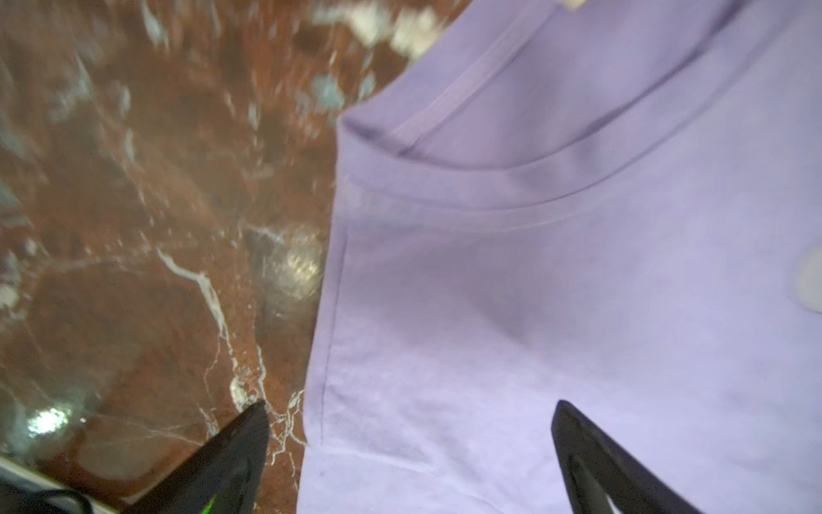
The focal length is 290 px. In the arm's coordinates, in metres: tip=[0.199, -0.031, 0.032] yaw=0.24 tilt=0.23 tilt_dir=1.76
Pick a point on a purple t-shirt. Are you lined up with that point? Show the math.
Purple t-shirt: at (578, 220)
Going straight down, the gripper lands at: (406, 372)
Gap right in the image ≈ 0.062 m
Gap up in the image ≈ 0.059 m
Image right, in the arm's axes = (cos(yaw), sin(yaw)) = (cos(0.24), sin(0.24)) = (0.971, 0.238)
Image up, in the arm's axes = (-sin(yaw), cos(yaw)) = (-0.238, 0.971)
Move = gap right × image right + gap up × image up = 0.062 × (0.971, 0.238) + 0.059 × (-0.238, 0.971) = (0.046, 0.072) m
Goal = tip + move = (0.199, -0.031) + (0.046, 0.072) = (0.245, 0.041) m
Length of the move = √(0.046² + 0.072²) = 0.085 m
Lined up (within 0.02 m)? 0.085 ≥ 0.02, so no
